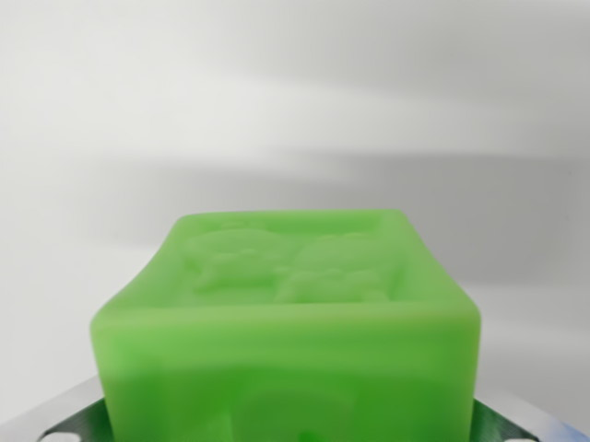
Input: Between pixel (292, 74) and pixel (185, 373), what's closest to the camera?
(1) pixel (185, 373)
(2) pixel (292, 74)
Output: 1
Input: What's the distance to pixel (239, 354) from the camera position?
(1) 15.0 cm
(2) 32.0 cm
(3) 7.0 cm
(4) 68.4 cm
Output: 3
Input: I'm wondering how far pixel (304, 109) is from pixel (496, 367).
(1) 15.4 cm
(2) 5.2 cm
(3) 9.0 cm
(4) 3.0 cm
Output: 1
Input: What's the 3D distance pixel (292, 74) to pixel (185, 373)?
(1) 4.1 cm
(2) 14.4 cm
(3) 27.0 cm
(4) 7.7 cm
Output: 2
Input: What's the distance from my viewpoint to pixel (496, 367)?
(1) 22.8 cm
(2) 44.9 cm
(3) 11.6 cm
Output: 1
